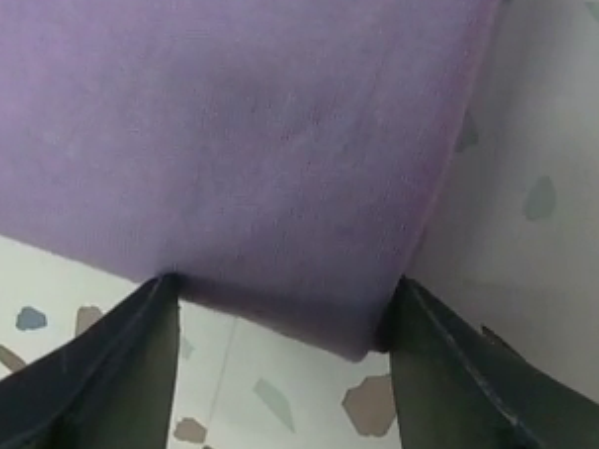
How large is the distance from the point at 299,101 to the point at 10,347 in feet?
0.411

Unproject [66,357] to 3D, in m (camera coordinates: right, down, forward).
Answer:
(-0.031, 0.017, 0.102)

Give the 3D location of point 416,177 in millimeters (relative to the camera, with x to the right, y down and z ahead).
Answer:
(19, -8, 125)

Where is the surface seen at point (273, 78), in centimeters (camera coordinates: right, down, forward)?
(-0.4, -2.3, 12.2)

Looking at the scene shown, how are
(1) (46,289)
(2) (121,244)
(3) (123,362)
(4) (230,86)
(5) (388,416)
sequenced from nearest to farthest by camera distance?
(3) (123,362)
(4) (230,86)
(2) (121,244)
(5) (388,416)
(1) (46,289)

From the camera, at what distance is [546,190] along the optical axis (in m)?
0.132

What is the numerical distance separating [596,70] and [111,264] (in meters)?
0.095

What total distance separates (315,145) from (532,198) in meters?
0.039

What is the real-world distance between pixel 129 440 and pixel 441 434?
0.041m

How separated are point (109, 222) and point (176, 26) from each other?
0.138ft

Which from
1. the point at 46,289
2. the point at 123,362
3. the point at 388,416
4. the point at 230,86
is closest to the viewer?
the point at 123,362

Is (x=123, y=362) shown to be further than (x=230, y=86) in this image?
No

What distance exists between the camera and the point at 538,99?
12.5 centimetres

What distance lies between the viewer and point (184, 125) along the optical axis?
5.14 inches

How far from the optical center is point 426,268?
0.148m

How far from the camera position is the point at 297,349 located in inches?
6.67

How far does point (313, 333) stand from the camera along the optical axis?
0.145m

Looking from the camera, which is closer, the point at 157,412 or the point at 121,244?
the point at 157,412

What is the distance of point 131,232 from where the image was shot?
0.145 m

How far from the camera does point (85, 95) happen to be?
0.440 ft

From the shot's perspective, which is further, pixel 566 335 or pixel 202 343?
pixel 202 343

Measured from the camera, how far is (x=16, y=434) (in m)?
0.076

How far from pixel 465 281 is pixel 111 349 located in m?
0.070
